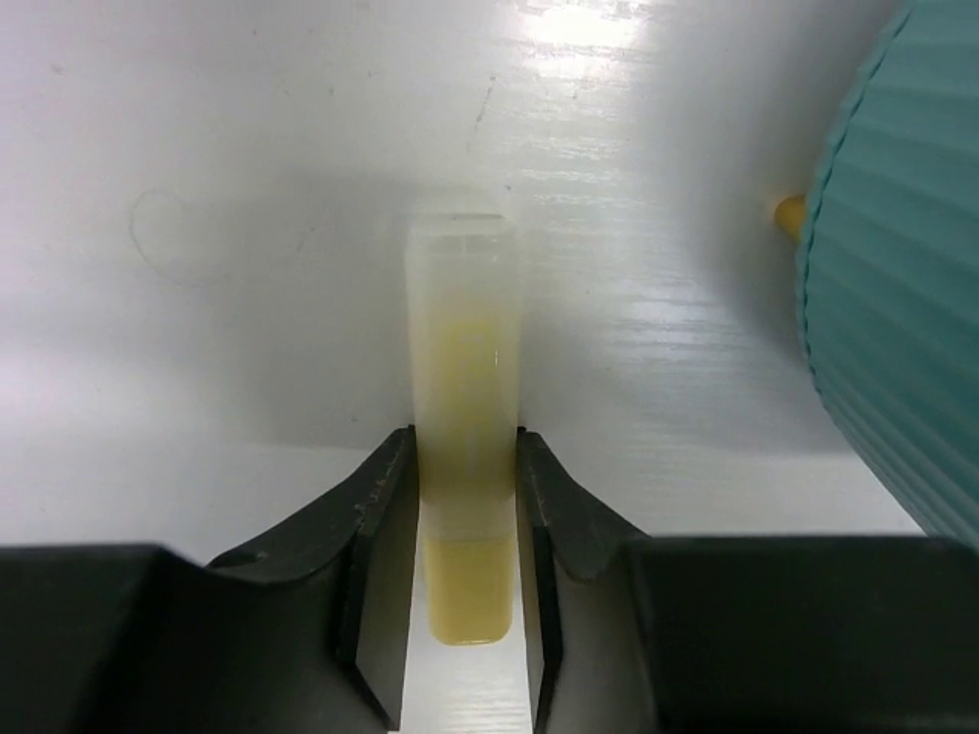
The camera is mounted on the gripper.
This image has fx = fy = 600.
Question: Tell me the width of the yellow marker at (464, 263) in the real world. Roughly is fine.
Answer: ~2 centimeters

